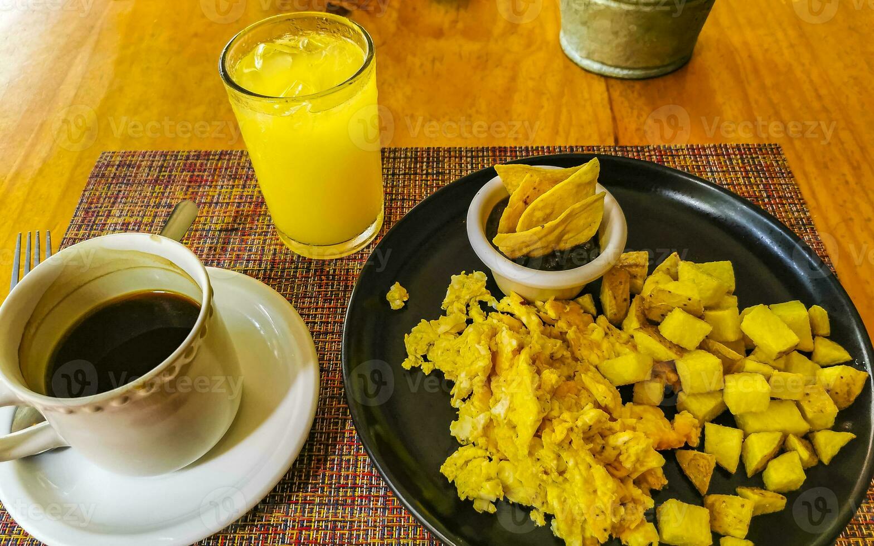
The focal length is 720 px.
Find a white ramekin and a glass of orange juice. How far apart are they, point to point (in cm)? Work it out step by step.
White ramekin: pixel (535, 277), depth ~ 35.9 cm
Glass of orange juice: pixel (309, 127), depth ~ 36.3 cm
Gap in the image plane ~ 13.7 cm
Depth gap = 36.3 - 35.9 = 0.4 cm
Distance = sqrt(gap in the image plane**2 + depth gap**2) = sqrt(13.7**2 + 0.4**2) = 13.7 cm
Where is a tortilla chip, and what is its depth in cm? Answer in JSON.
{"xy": [556, 230], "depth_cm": 36.0}
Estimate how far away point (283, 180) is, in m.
0.391
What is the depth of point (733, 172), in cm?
46.7
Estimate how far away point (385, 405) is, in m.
0.344
